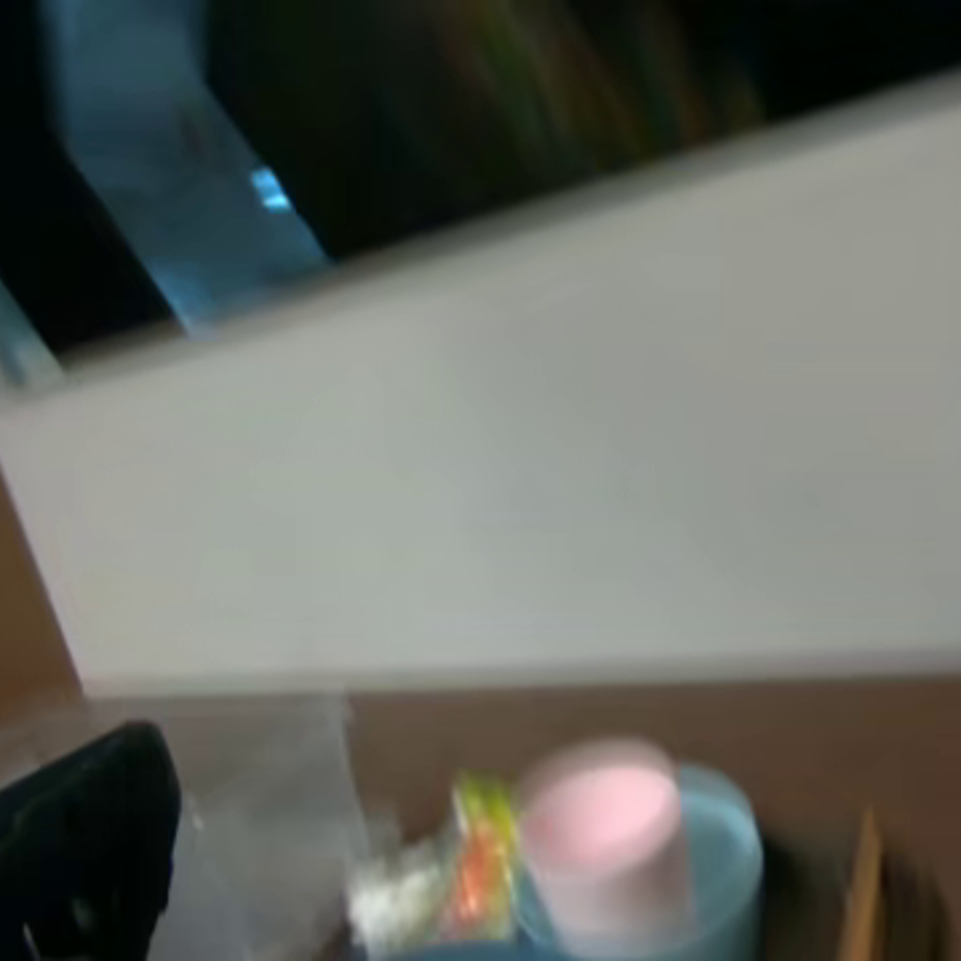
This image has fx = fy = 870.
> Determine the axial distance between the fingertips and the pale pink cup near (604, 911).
approximately 6.9 inches
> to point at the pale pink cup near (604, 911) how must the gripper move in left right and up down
right 0.2 inches, down 9.3 inches
